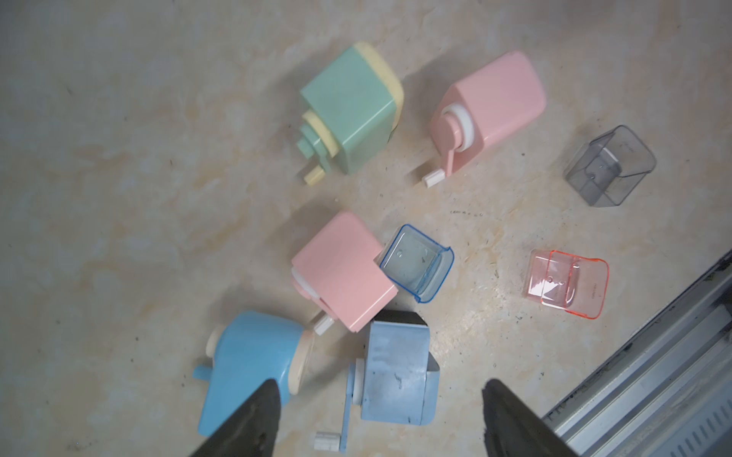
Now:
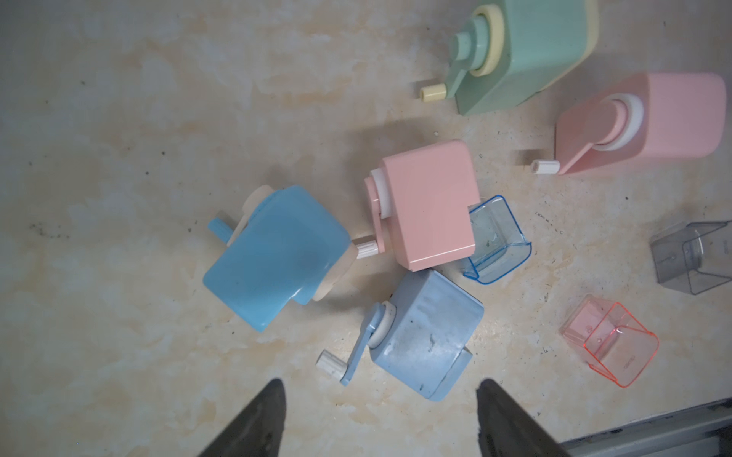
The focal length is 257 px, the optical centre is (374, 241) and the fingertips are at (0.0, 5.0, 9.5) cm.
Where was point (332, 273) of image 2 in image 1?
[294, 366]
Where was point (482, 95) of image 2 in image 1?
[346, 164]
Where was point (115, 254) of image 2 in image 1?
[136, 434]
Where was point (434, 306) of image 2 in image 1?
[386, 351]
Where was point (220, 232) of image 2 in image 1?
[204, 375]
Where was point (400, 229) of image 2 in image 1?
[329, 307]
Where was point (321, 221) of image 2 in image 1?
[267, 333]
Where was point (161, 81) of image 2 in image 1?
[111, 286]
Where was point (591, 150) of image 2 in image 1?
[456, 153]
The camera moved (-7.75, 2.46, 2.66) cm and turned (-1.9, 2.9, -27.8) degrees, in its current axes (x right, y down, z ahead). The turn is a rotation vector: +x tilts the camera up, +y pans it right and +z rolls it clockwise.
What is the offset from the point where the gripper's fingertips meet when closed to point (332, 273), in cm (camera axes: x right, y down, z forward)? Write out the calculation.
Same point in image 1: (294, 366)
Lens distortion: small
Corrected for the turn = (294, 366) rotated by (1.9, -2.9, 27.8) degrees = (233, 304)
Parallax in x = 233 - 332 = -99 px
Pixels from centre = 233 - 374 = -141 px
Depth = (focal length * move right - pixels from centre * move ahead) / parallax = (257 * (-7.75) - (-141) * 2.66) / (-99) = (-1991.75 - (-375.06)) / (-99) = -1616.69 / (-99) = 16.3 cm
Right of the camera = (x - centre x) * depth / focal length = (332 - 374) * 16.3 / 257 = -2.7 cm
Down from the camera = (y - centre y) * depth / focal length = (273 - 241) * 16.3 / 257 = 2.0 cm
From the fingertips = (right, down, depth) - fingertips = (-2.7, 2.0, 16.3) - (0.0, 5.0, 9.5) = (-2.7, -3.0, 6.8) cm
Between the fingers? no
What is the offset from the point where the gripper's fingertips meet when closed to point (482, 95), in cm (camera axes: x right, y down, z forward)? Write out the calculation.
Same point in image 1: (346, 164)
Lens distortion: small
Corrected for the turn = (346, 164) rotated by (1.9, -2.9, 27.8) degrees = (375, 147)
Parallax in x = 375 - 482 = -107 px
Pixels from centre = 375 - 374 = 1 px
Depth = (focal length * move right - pixels from centre * move ahead) / parallax = (257 * (-7.75) - 1 * 2.66) / (-107) = (-1991.75 - 2.66) / (-107) = -1994.41 / (-107) = 18.6 cm
Right of the camera ≈ 7.8 cm
Down from the camera ≈ -10.0 cm
From the fingertips = (right, down, depth) - fingertips = (7.8, -10.0, 18.6) - (0.0, 5.0, 9.5) = (7.8, -15.0, 9.1) cm
Between the fingers? no
